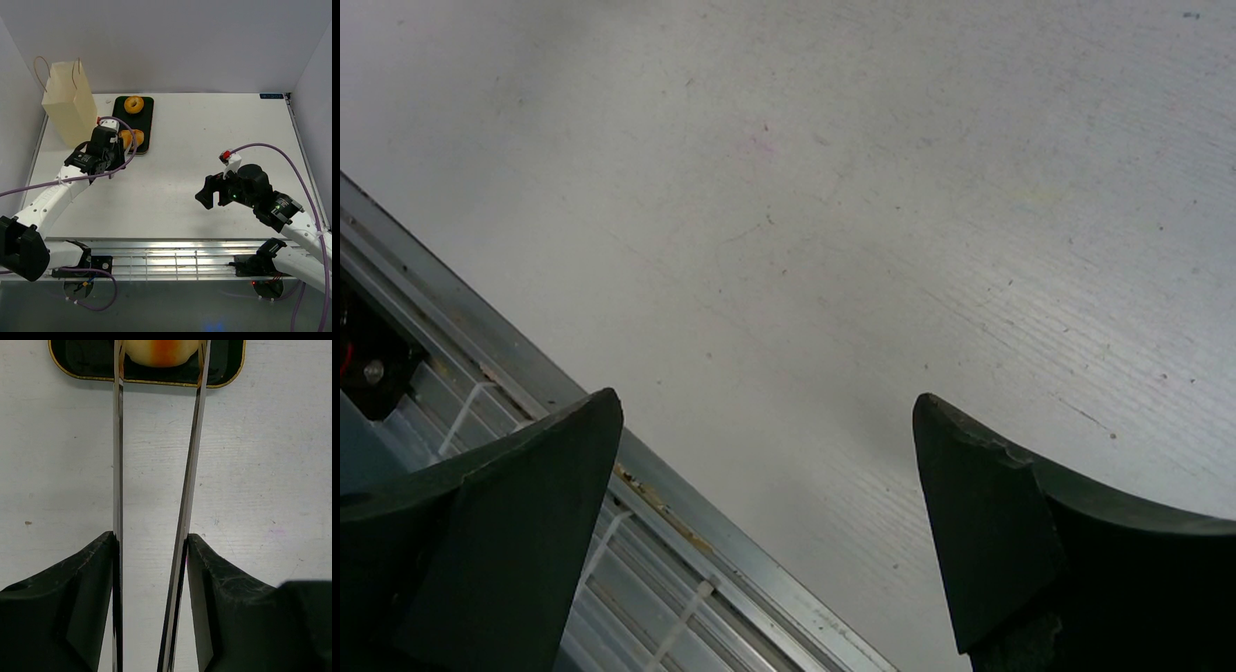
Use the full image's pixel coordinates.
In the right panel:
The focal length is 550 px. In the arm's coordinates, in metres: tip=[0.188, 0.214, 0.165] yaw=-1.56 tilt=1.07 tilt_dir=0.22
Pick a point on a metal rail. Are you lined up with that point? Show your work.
Metal rail: at (509, 406)
Going straight down, the gripper lands at: (878, 415)
Gap right in the picture: about -0.261 m
Gap up in the picture: about 0.006 m
Picture right, in the arm's axes = (cos(yaw), sin(yaw)) = (cos(-1.56), sin(-1.56)) = (0.011, -1.000)
Picture up, in the arm's axes = (-sin(yaw), cos(yaw)) = (1.000, 0.011)
Move = gap right * picture right + gap up * picture up = -0.261 * (0.011, -1.000) + 0.006 * (1.000, 0.011) = (0.003, 0.261) m
Goal = tip + move = (0.188, 0.214) + (0.003, 0.261) = (0.191, 0.475) m
Length of the move = sqrt(0.003^2 + 0.261^2) = 0.261 m
Lined up (within 0.02 m)? 0.261 >= 0.02, so no
